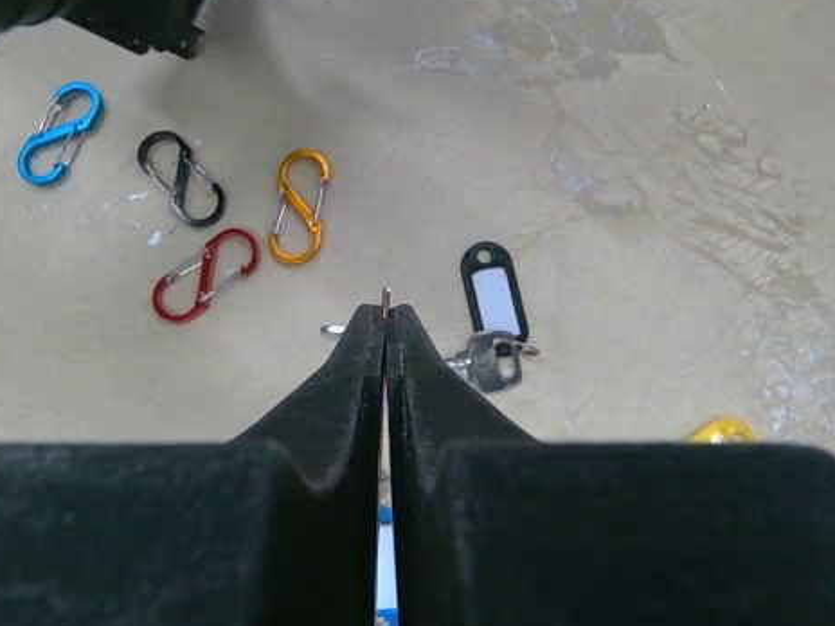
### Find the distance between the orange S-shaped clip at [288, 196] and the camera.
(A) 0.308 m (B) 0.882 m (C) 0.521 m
A

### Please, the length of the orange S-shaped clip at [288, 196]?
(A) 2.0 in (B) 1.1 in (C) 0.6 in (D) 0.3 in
A

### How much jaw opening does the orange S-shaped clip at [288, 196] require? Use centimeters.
2.0 cm

